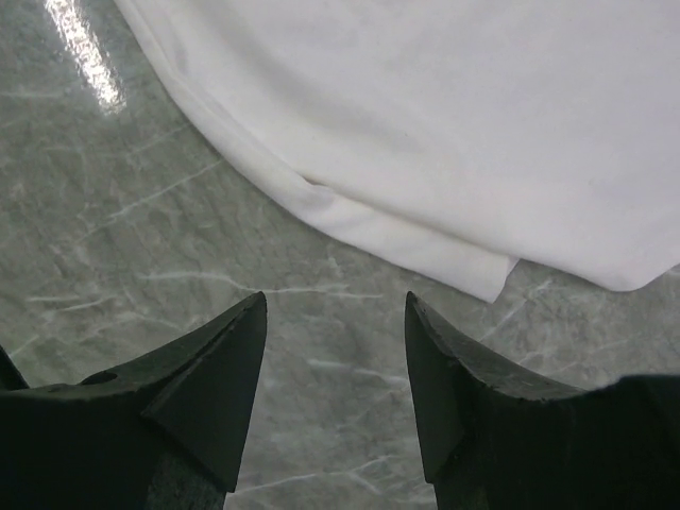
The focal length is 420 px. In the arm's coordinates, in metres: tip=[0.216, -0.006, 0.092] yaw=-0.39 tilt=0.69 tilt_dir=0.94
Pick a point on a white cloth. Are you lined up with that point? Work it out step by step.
White cloth: pixel (459, 138)
Going straight down, the gripper lands at: (310, 255)
Gap right in the image ≈ 0.085 m
Gap up in the image ≈ 0.063 m
Image right, in the arm's axes = (cos(yaw), sin(yaw)) = (cos(-0.39), sin(-0.39)) = (0.925, -0.380)
Image up, in the arm's axes = (-sin(yaw), cos(yaw)) = (0.380, 0.925)
Move = gap right × image right + gap up × image up = 0.085 × (0.925, -0.380) + 0.063 × (0.380, 0.925) = (0.103, 0.026) m
Target = tip + move = (0.216, -0.006) + (0.103, 0.026) = (0.319, 0.020) m
Length of the move = √(0.103² + 0.026²) = 0.106 m
Lined up (within 0.02 m)? 0.106 ≥ 0.02, so no
